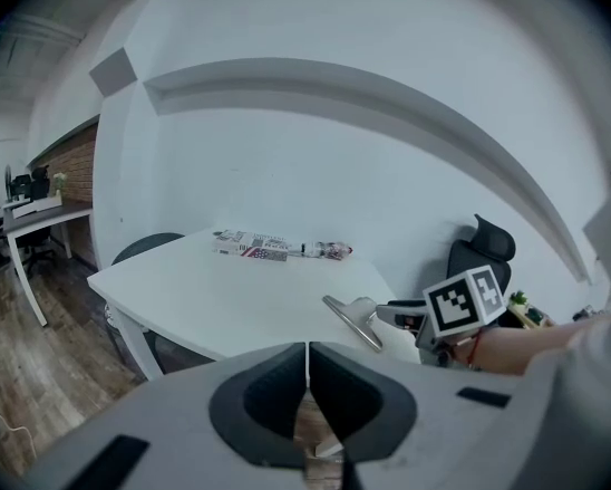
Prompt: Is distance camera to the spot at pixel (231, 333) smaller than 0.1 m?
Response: No

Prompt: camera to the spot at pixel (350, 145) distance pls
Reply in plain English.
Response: Relative to the camera, the spot at pixel (350, 145) sits at a depth of 0.642 m.

